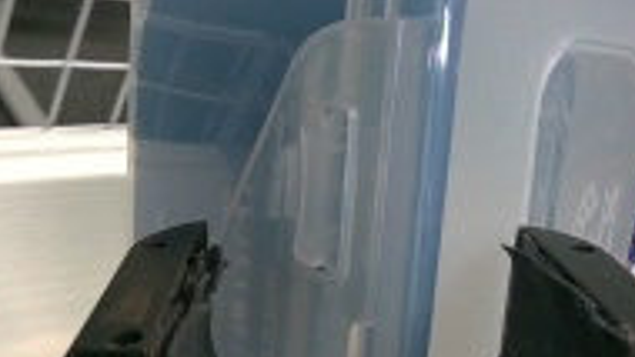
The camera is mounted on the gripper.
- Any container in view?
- yes
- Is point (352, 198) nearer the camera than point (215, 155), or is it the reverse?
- point (352, 198)
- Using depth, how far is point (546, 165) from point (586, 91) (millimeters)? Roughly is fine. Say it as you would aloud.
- twenty-one millimetres
